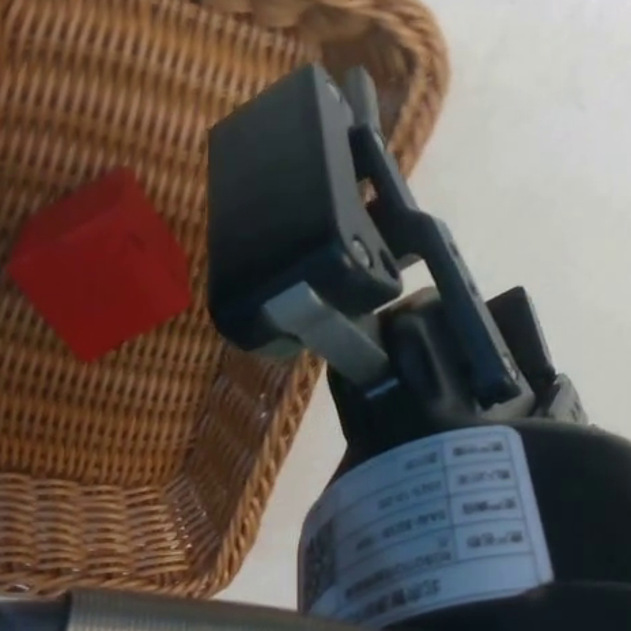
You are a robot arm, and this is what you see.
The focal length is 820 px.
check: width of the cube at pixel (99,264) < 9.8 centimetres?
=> Yes
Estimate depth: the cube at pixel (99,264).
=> 31.7 centimetres
